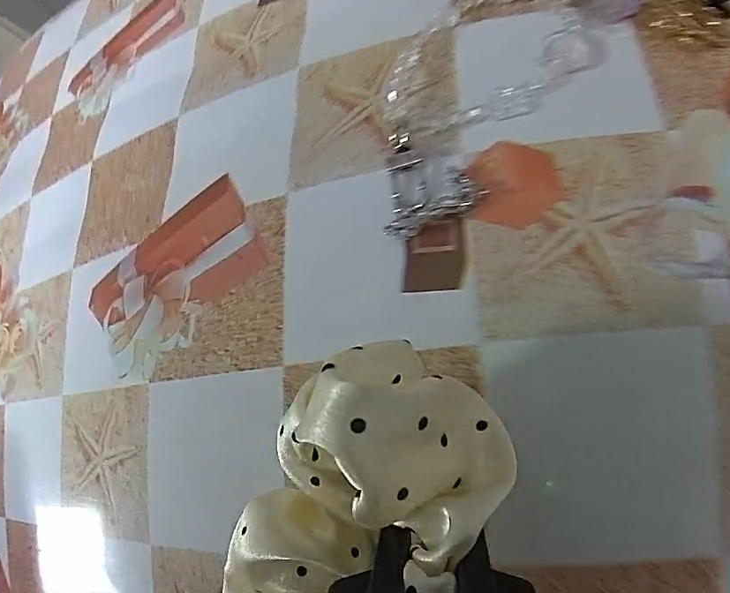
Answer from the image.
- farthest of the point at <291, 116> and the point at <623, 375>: point at <291, 116>
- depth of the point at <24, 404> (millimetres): 249
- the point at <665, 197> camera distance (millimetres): 143
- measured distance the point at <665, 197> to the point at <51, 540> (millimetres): 294
